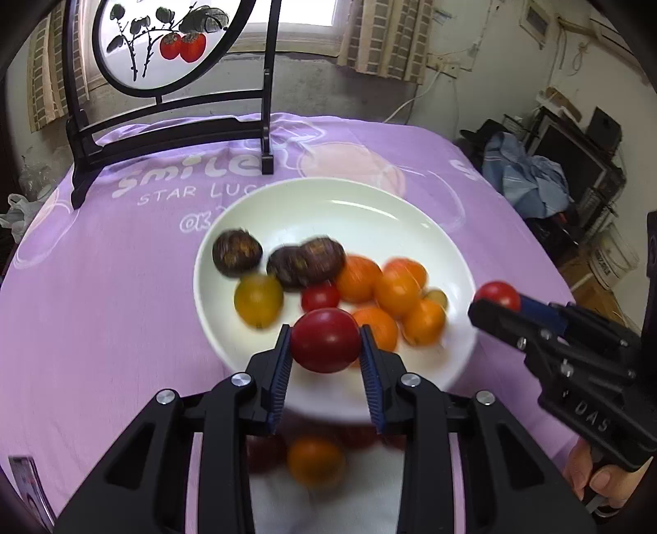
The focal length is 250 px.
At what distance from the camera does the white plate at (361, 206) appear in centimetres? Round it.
29 centimetres.

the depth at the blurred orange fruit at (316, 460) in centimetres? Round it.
12 centimetres.

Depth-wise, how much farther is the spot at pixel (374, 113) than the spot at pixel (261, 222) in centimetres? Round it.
69 centimetres.

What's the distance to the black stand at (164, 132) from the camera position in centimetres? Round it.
30 centimetres.

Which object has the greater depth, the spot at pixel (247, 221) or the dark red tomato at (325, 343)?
The spot at pixel (247, 221).

